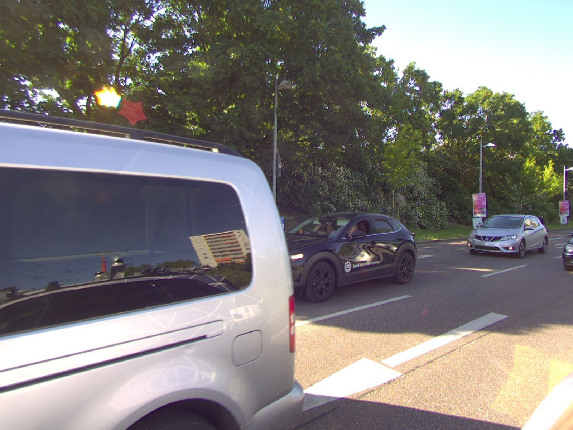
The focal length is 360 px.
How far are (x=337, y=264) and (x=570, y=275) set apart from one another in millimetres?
6500

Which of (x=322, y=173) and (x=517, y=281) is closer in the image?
(x=517, y=281)

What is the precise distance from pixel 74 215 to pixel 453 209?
3165 centimetres

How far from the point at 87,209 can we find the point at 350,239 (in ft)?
18.8

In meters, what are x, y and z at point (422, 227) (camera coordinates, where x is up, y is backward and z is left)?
(-0.78, -24.13, -9.16)

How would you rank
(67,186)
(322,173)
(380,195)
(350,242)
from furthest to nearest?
(380,195) → (322,173) → (350,242) → (67,186)

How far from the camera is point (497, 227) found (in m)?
13.1

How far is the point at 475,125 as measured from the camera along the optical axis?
92.8 ft

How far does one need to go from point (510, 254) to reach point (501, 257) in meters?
1.01

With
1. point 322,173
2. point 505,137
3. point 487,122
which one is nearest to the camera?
point 322,173

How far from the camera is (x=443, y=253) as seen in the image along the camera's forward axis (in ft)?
43.7

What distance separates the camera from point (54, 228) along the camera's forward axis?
1279 mm

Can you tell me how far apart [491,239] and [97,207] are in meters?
14.0

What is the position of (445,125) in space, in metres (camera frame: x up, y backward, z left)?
(6.77, -28.22, -12.58)

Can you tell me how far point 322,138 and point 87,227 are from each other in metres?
13.9

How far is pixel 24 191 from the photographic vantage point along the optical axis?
3.96 ft

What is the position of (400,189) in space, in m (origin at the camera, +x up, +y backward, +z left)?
(1.78, -26.30, -8.43)

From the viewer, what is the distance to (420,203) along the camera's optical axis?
2621 centimetres

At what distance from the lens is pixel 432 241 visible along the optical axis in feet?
61.8

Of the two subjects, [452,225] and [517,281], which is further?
[452,225]

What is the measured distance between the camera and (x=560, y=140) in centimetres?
4985

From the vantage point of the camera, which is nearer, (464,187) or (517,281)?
(517,281)

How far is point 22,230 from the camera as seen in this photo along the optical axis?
121 cm
